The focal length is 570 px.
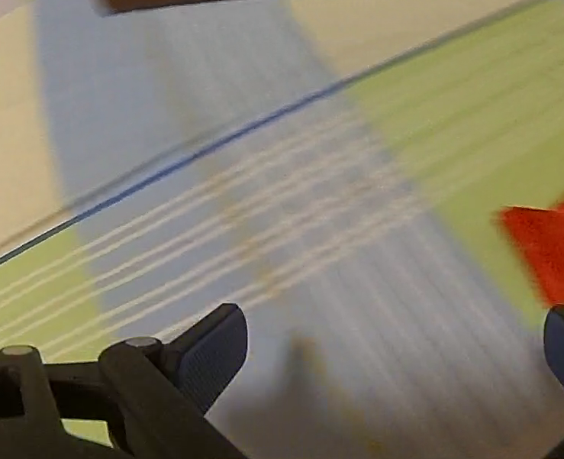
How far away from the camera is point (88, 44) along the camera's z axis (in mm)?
302

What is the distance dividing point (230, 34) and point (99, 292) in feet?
0.487

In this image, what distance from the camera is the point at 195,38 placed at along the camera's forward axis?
0.960 ft

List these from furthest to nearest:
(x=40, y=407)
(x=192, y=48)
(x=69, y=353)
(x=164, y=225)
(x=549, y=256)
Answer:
(x=192, y=48) > (x=164, y=225) > (x=69, y=353) > (x=549, y=256) > (x=40, y=407)

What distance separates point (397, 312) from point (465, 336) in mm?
28

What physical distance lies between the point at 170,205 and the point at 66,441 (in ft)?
0.603

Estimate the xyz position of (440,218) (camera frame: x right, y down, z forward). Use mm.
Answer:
(65, -4, 230)

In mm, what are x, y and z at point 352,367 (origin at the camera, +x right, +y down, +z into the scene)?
(25, 52, 208)

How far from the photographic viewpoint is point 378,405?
20.0 cm

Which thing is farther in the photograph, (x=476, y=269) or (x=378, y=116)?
(x=378, y=116)

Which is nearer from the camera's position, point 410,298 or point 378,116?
point 410,298

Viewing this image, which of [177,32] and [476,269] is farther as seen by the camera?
[177,32]

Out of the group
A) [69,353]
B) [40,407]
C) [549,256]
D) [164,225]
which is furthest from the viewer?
[164,225]

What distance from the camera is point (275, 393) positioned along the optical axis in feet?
0.681

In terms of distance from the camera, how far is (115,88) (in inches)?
11.17

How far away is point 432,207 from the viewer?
0.233 metres

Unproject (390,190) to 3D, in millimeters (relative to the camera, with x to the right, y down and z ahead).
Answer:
(46, -16, 239)

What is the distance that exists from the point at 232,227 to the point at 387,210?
2.57 inches

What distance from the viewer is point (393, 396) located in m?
0.201

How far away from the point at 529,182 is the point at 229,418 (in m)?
0.159

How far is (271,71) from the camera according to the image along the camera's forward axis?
0.907ft

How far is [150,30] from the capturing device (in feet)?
0.983

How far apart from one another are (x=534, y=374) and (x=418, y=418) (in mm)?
47
